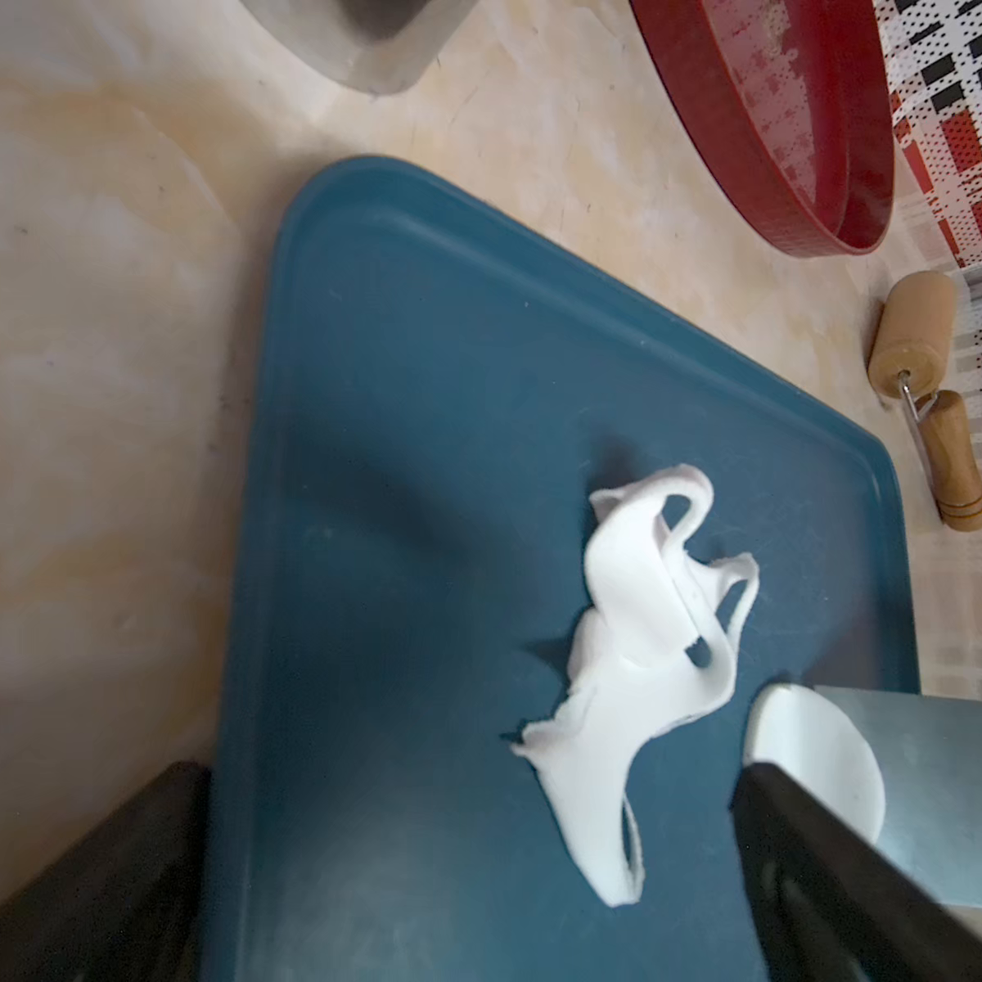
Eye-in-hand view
The lateral and vertical move bringing the gripper in line with the dark blue plastic tray @ (478, 383) is 0.003 meters to the right and 0.046 meters up.
In the pointing direction, the distance still to close between the jaws and the dark blue plastic tray @ (478, 383) is 0.075 meters.
